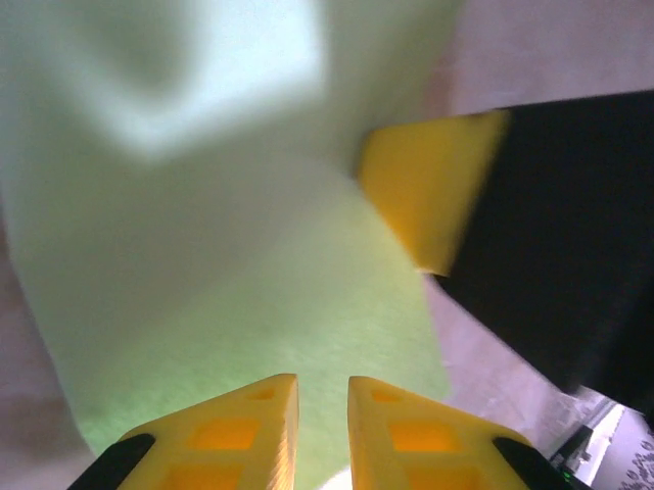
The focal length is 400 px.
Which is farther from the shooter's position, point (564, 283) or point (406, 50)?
point (406, 50)

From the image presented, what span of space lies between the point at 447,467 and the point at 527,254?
3.9 centimetres

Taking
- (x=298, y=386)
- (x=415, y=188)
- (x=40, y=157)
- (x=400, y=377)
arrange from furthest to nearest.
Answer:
(x=400, y=377)
(x=298, y=386)
(x=415, y=188)
(x=40, y=157)

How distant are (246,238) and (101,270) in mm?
30

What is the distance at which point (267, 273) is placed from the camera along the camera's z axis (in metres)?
0.099

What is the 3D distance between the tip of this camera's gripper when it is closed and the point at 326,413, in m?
0.045

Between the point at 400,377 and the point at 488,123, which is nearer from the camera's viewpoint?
the point at 488,123

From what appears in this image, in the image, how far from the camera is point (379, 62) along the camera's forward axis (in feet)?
0.322

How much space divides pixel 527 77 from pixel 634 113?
0.299ft

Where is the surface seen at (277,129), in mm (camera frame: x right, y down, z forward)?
(-9, -26, 87)

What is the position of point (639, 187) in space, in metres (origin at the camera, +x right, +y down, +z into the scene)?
(0.051, -0.010, 0.064)

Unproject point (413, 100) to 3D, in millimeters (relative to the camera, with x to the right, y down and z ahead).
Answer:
(25, -41, 110)

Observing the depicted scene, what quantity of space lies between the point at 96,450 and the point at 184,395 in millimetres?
20

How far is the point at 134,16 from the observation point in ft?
0.210

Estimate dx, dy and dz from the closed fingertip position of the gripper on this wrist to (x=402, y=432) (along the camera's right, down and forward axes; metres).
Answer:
(0.014, -0.002, -0.023)

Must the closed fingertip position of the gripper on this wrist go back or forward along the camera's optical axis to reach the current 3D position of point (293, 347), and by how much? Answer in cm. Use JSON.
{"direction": "forward", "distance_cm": 1.9}

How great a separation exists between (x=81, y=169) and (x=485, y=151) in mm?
70

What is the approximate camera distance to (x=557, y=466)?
399 mm

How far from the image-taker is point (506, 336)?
0.077 meters

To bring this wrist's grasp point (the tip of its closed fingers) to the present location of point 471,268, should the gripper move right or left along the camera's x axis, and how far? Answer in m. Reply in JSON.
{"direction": "right", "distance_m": 0.028}

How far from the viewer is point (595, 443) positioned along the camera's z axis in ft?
1.764

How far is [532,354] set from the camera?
0.076m

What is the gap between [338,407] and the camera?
13.7 cm

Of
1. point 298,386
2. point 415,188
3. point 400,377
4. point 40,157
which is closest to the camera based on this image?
point 40,157

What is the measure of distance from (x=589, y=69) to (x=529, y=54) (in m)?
0.052

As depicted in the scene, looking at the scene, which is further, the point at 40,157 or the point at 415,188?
the point at 415,188

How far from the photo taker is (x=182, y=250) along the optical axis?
8.3 centimetres
